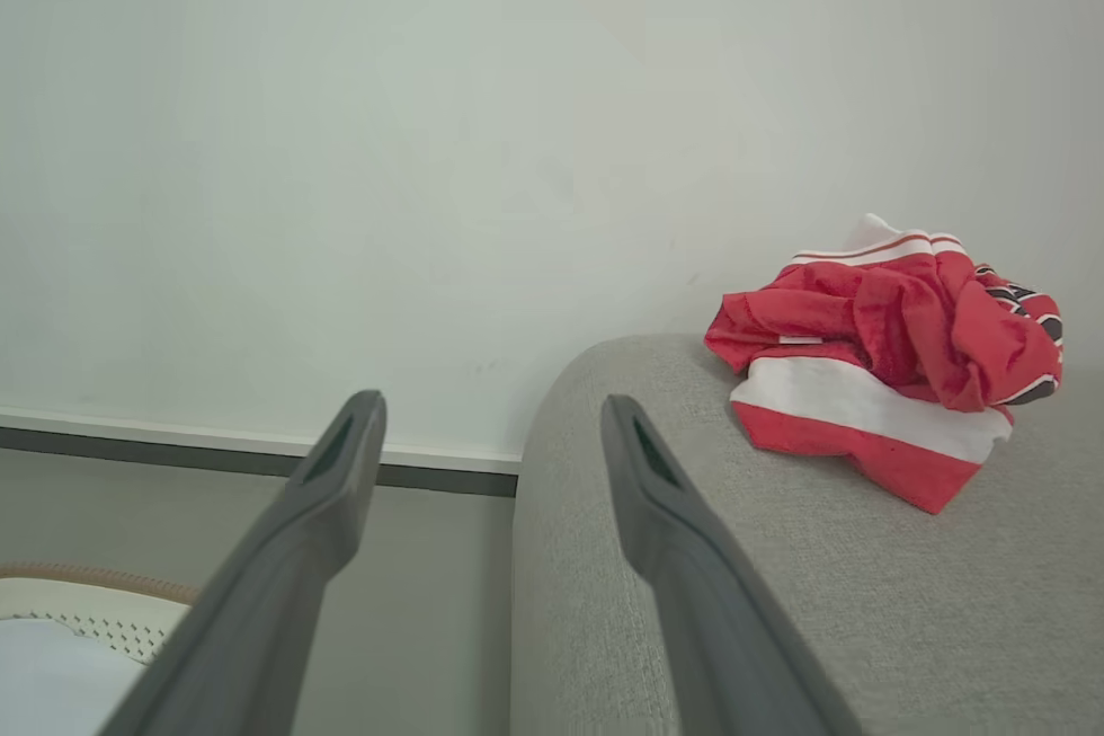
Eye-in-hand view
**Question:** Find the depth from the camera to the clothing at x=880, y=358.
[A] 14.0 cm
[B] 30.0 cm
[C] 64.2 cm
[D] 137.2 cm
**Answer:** [B] 30.0 cm

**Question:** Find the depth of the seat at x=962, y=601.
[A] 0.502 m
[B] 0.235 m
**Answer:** [B] 0.235 m

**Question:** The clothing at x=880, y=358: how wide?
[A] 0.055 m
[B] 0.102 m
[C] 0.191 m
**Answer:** [C] 0.191 m

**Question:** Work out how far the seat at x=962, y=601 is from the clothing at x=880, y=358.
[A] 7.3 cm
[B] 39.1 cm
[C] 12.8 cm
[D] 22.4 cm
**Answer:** [C] 12.8 cm

